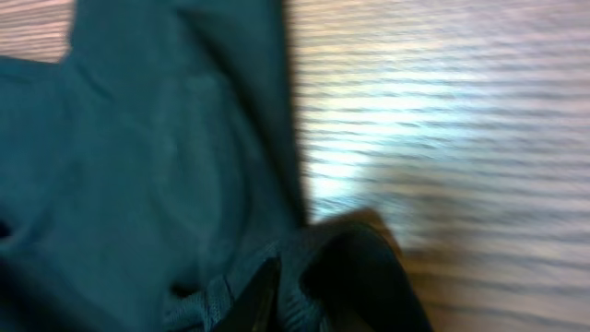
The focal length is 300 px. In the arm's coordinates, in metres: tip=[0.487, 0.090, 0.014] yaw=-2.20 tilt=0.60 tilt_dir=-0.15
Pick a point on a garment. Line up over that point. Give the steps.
Garment: at (152, 207)
Going straight down, the gripper lands at: (309, 260)
Gap right in the picture ≈ -0.077 m
Gap up in the picture ≈ 0.018 m
Picture right, in the arm's axes = (cos(yaw), sin(yaw)) = (cos(-2.20), sin(-2.20)) = (-0.589, -0.808)
Picture up, in the arm's axes = (-sin(yaw), cos(yaw)) = (0.808, -0.589)
Move = gap right * picture right + gap up * picture up = -0.077 * (-0.589, -0.808) + 0.018 * (0.808, -0.589) = (0.060, 0.052) m
Target = tip + move = (0.487, 0.090) + (0.060, 0.052) = (0.547, 0.142) m
Distance to move = sqrt(0.060^2 + 0.052^2) = 0.079 m
Lined up to begin with (within 0.02 m)? 0.079 >= 0.02, so no
